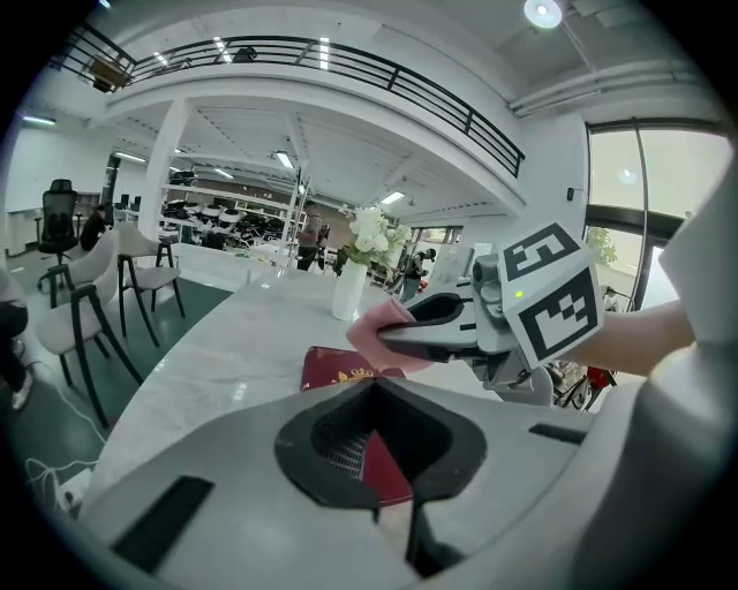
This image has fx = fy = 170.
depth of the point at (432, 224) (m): 4.4
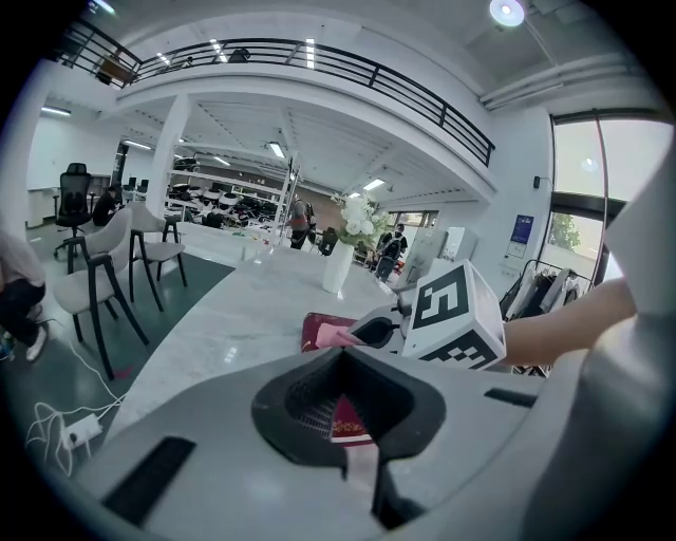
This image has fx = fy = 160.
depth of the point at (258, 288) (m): 0.4
